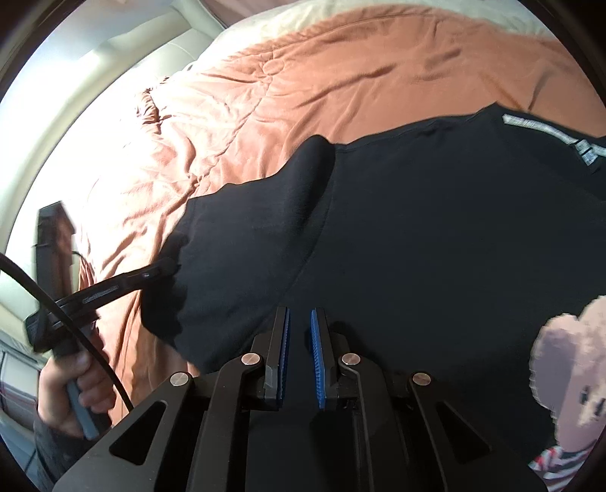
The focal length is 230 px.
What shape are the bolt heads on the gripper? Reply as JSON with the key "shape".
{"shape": "round"}
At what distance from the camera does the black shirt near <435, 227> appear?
12.3 centimeters
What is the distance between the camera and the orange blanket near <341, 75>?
26.1 centimeters
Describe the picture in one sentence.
A gripper's open jaws point at a black garment spread on a crumpled orange cloth, while a hand at the left holds another black gripper device touching the sleeve.
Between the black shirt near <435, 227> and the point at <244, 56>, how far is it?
53.0 centimeters
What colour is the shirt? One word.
Black
